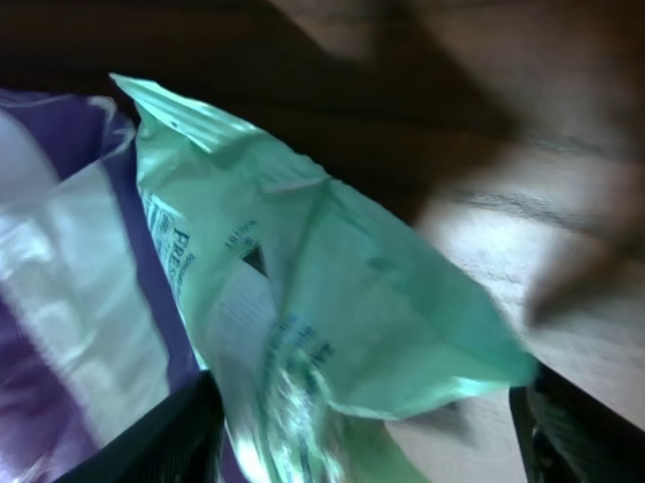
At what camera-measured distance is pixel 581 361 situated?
0.323ft

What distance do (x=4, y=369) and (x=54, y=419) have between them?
0.02m

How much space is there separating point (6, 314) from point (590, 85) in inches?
4.17

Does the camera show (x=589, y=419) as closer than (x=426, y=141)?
Yes

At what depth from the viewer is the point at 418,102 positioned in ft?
0.27

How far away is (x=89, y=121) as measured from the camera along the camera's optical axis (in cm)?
9.4

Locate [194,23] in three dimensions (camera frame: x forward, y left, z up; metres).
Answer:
(0.093, 0.027, 0.046)

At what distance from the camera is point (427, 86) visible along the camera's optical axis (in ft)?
0.26

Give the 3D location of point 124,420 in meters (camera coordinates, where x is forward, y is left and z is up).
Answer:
(0.105, 0.046, -0.042)

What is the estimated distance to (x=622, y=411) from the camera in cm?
10.1

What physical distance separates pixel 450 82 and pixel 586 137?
2.5 centimetres

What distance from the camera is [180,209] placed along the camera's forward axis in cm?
9.1

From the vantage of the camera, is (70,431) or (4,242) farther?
(70,431)

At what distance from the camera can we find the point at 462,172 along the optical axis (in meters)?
0.09

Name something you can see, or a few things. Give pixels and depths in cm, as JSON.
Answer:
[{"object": "purple packet", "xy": [23, 283], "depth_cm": 8.0}, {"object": "mint-green packet", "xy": [333, 309], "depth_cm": 8.2}]

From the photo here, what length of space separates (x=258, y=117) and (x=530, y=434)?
0.288 feet

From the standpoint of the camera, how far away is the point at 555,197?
0.260 feet
